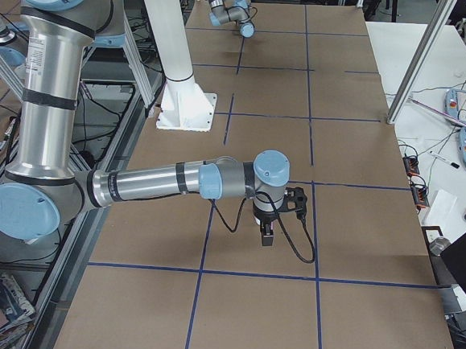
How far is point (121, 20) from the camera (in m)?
0.670
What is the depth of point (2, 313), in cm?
149.0
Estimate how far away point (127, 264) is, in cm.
103.8
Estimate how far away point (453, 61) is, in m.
1.950
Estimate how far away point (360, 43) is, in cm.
187.2
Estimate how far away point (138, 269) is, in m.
1.027
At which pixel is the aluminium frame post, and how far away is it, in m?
(439, 18), 1.029 m
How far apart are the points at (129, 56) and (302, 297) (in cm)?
115.5
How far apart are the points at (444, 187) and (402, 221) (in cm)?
38.9
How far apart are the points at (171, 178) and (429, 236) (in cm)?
98.3
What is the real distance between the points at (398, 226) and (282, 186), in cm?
69.5
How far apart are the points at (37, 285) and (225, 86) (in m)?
1.563
